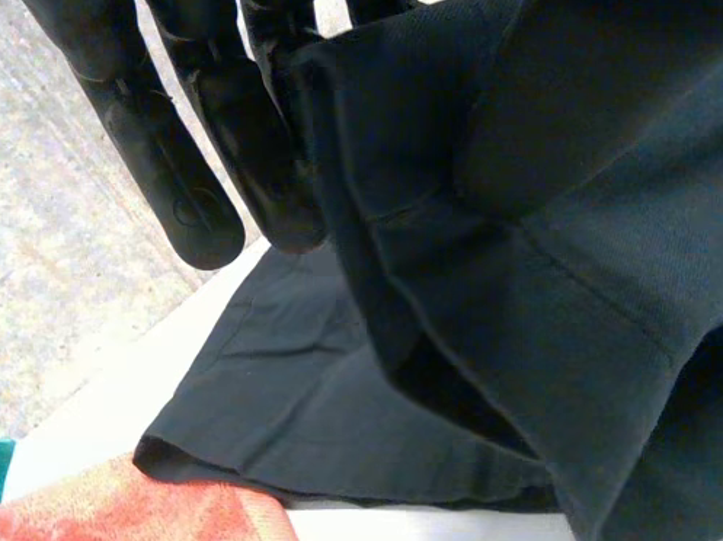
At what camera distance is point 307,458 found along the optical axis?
28.0 centimetres

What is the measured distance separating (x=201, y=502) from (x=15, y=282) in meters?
0.424

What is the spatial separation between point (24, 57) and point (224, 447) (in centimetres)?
50.5

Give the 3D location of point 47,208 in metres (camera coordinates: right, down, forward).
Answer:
(-0.335, -0.066, 0.604)

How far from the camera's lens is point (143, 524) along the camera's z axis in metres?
0.300

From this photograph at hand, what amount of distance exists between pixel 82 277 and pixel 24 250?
0.063 meters

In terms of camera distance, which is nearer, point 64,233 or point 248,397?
point 248,397

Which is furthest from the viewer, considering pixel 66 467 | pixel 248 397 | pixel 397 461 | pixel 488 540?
pixel 66 467

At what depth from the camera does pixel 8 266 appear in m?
0.589

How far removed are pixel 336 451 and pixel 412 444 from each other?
4.0cm

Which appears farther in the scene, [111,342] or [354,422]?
[111,342]

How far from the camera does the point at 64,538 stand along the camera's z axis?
0.300m

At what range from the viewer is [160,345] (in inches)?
23.47

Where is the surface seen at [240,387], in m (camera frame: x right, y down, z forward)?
(-0.071, 0.069, 0.337)

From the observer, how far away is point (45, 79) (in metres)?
0.593

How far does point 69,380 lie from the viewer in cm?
62.7

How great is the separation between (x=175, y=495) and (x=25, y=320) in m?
0.399

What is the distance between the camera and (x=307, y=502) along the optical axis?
0.270m

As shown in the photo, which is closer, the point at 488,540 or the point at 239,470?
the point at 488,540

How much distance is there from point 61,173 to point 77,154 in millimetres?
27

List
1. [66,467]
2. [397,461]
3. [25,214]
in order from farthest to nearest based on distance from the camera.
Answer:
[25,214] > [66,467] > [397,461]

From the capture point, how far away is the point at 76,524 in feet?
0.999

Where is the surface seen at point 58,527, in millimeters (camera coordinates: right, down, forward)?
(-162, 137, 305)
